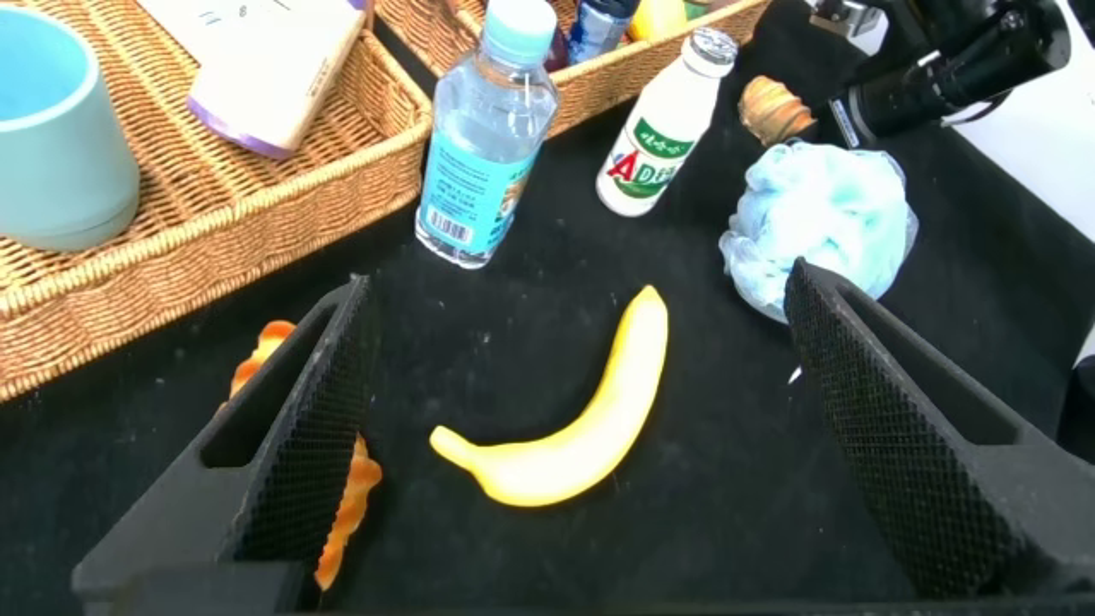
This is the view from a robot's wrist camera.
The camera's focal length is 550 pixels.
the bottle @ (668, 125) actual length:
5.6 in
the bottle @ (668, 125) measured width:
1.9 in
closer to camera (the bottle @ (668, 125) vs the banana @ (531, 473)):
The banana
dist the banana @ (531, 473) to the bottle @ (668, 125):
9.4 in
